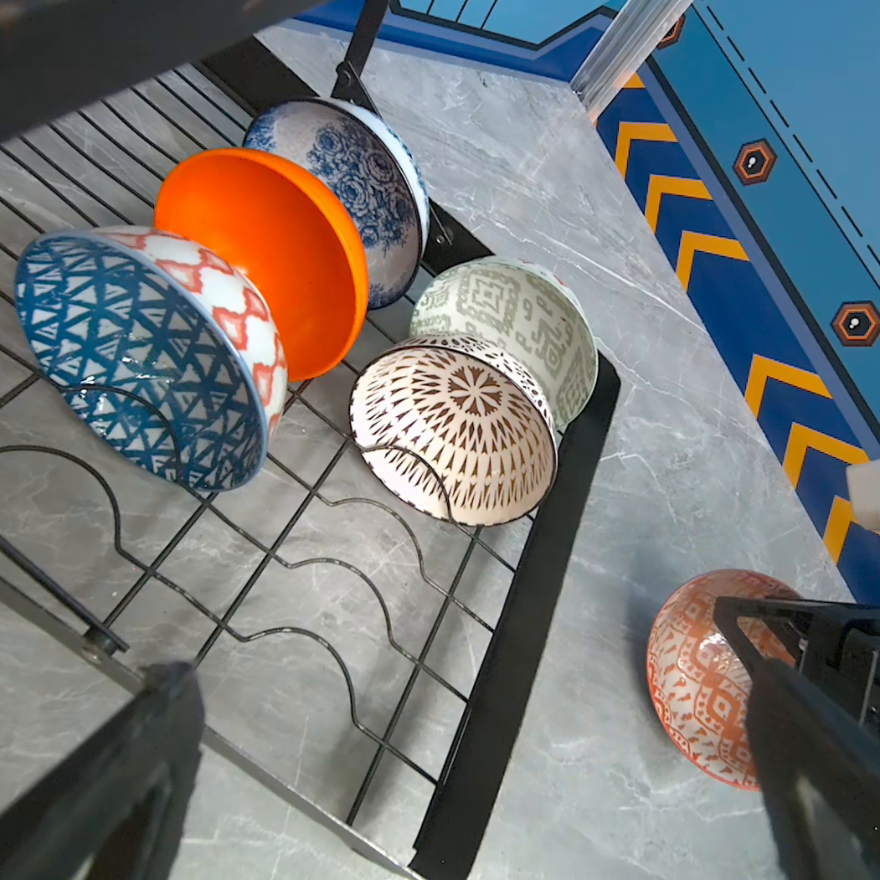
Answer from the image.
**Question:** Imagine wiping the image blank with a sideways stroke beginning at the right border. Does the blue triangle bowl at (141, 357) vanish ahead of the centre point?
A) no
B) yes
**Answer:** A

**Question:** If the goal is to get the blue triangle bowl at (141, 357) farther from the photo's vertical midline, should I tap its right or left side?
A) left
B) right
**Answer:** B

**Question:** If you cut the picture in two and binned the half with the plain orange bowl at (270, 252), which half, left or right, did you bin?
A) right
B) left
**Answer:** B

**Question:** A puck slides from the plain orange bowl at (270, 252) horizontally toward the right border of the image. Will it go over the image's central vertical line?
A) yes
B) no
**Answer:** A

